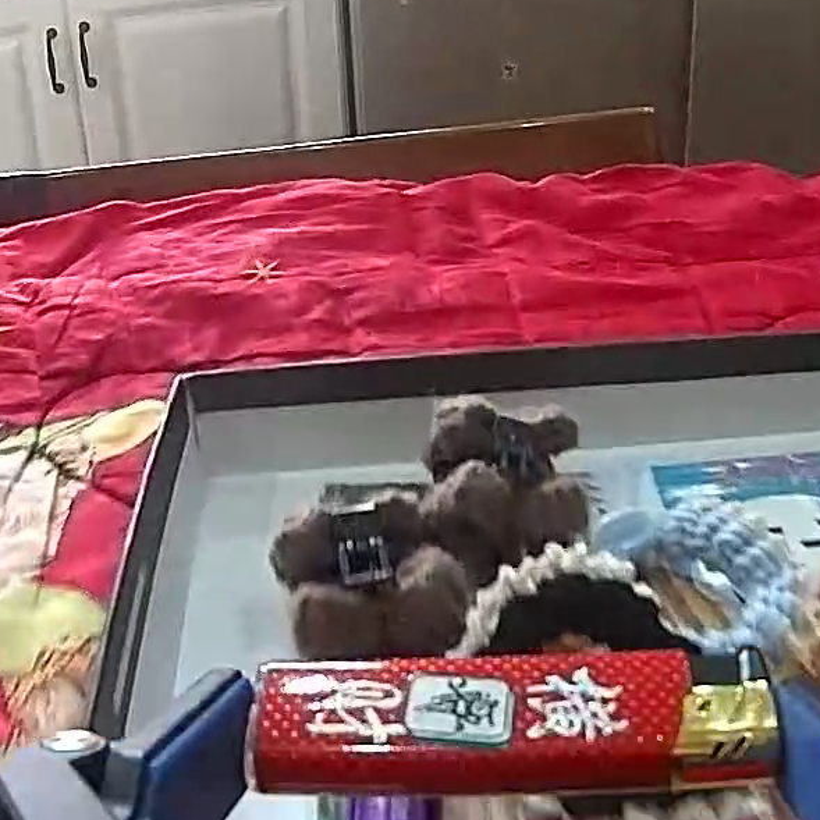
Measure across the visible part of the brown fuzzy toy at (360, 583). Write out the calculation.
Physical size ≈ 4.2 cm
Edges: (291, 598), (459, 564)
Size in pixels = √((459 − 291)² + (598 − 564)²) = 171 px
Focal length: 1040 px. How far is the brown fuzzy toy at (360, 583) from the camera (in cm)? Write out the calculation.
Distance from the camera = focal length × physical size ÷ size in pixels = 1040 × 4.2 ÷ 171 = 25.5 cm
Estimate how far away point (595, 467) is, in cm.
33.4
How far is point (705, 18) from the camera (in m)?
1.315
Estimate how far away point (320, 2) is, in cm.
154.8
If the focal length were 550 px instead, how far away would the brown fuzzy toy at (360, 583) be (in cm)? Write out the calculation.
Distance from the camera = focal length × physical size ÷ size in pixels = 550 × 4.2 ÷ 171 = 13.5 cm
